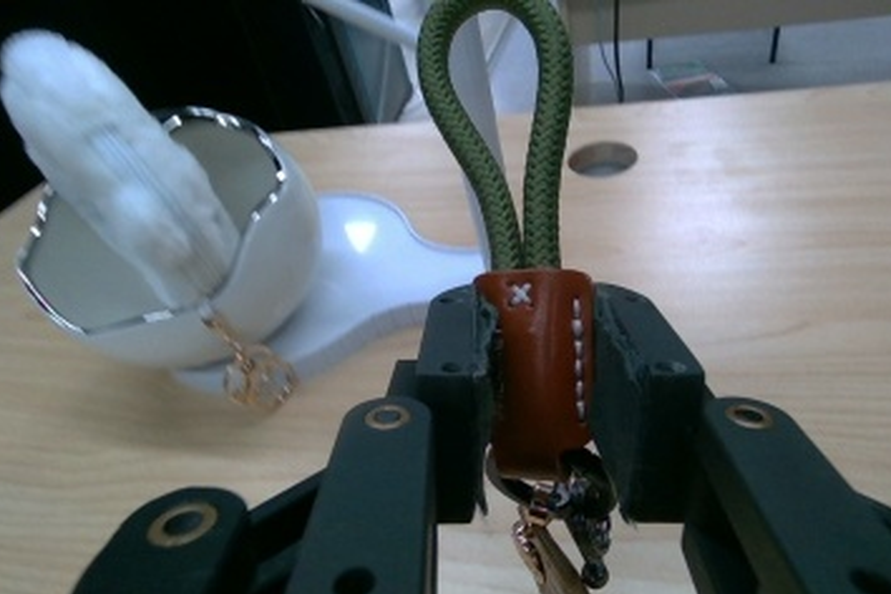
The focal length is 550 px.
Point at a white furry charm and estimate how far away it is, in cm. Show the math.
Pixel: (122, 169)
Opposite edges: (71, 202), (157, 121)
Span in pixels = √((157 - 71)² + (202 - 121)²) = 118 px
Real span ≈ 4.5 cm
Distance from the camera = focal length · real span / span in pixels = 550 · 4.5 / 118 = 21.0 cm
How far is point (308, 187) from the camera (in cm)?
27.8
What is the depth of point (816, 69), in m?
1.75
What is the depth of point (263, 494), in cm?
24.1
